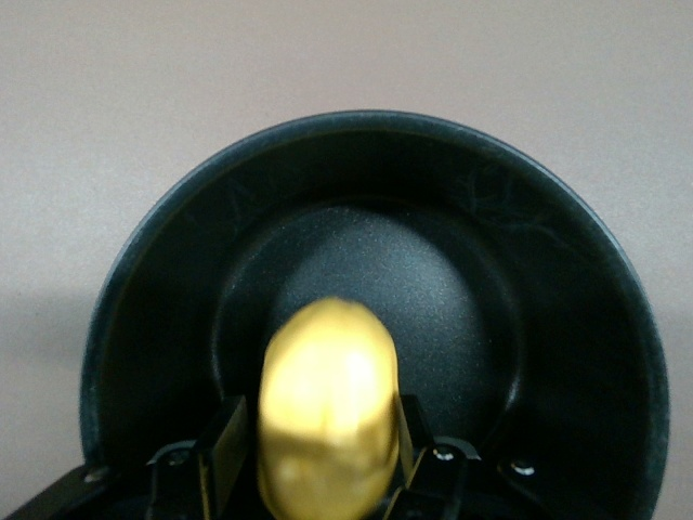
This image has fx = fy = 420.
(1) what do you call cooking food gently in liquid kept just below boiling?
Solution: simmering
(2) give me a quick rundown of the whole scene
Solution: A dark round pot or pan sits on a plain pale surface, seen from above. Black gripper jaws come in from the bottom edge on either side of a smooth yellow oval object, which is in front of the pan's interior.
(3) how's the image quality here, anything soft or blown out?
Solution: It's a bit soft and grainy, with a bright highlight washing out part of the yellow object.
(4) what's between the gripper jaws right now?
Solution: a yellow, potato-shaped object
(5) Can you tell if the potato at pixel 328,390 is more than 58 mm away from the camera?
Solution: yes
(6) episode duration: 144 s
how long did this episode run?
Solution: The episode ran for 144 seconds.
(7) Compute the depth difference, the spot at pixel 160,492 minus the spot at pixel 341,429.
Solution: approximately -38 mm
